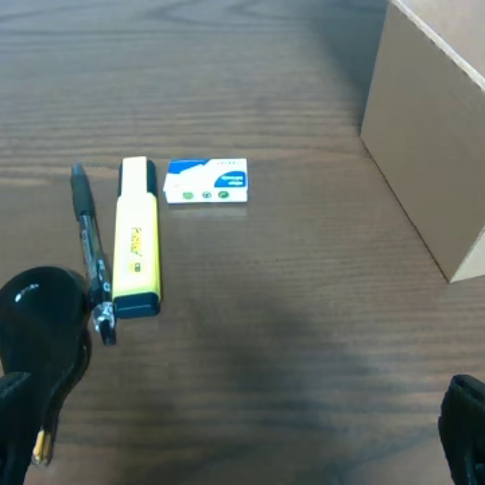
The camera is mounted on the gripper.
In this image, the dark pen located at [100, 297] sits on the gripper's left.
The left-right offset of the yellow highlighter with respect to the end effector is 5.7 cm to the left.
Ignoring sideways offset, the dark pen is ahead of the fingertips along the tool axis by 12.5 cm.
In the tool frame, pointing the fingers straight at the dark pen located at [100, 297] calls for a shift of 7.2 cm to the left and 5.6 cm down.
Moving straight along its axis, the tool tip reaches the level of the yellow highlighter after 15.2 cm.
